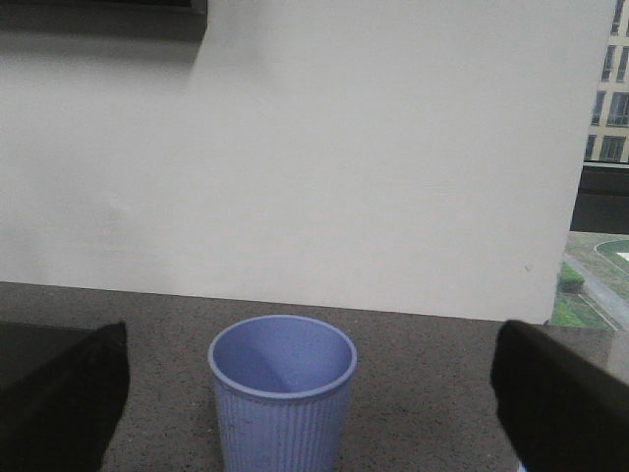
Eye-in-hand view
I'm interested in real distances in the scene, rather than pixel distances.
**Distance, point (226,101) to point (225,45)? Round it.**
approx. 6 cm

**the depth at point (96,406)? Round it.**
approx. 8 cm

**Looking at this photo, what's the depth of point (226,101)? Round it.**
approx. 51 cm

**I'm wondering how far point (383,225) is from point (39,29). Round it.**
approx. 41 cm

**what depth is point (39,29) at
Round it.**
approx. 50 cm

**Tell me if point (383,225) is nearer to the camera than 100 cm.**
yes

**Report the depth value at point (225,45). Round it.**
approx. 50 cm

